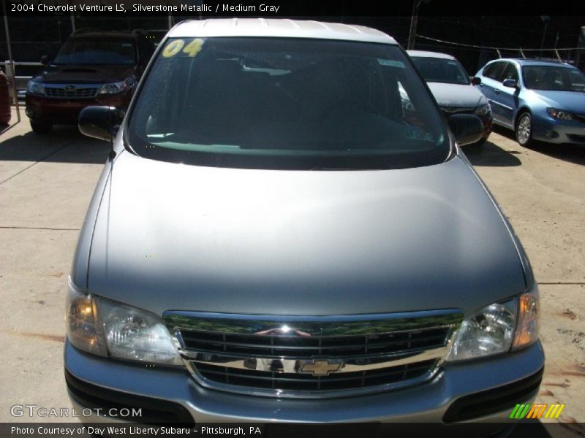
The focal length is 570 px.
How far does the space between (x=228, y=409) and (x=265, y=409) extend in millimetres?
121

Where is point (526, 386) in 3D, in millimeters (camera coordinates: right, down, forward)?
(855, 614, 2102)

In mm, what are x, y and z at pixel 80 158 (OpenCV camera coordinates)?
(-2941, -845, 7953)

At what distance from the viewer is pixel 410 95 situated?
337cm

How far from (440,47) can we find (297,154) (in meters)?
17.0

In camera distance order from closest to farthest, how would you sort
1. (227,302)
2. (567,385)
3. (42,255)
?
(227,302), (567,385), (42,255)

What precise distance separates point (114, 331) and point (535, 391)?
157 cm

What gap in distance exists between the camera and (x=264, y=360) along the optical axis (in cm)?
192

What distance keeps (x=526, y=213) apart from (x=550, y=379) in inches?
130

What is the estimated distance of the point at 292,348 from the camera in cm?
190

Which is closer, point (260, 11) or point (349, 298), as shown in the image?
point (349, 298)

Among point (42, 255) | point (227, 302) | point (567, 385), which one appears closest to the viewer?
point (227, 302)

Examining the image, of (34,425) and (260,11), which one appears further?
(260,11)

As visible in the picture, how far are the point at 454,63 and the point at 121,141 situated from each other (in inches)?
334

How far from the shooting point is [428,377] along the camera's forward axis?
2.02 meters

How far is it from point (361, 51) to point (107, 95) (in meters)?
6.51

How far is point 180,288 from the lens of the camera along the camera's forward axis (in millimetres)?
1946

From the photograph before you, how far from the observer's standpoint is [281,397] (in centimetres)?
194

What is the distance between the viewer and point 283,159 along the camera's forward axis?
2.70m

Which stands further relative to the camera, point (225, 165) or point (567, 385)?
point (567, 385)

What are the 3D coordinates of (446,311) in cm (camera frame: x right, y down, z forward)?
(53, 32, 197)

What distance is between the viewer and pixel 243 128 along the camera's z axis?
2936 millimetres

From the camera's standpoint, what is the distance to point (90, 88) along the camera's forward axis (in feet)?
29.3
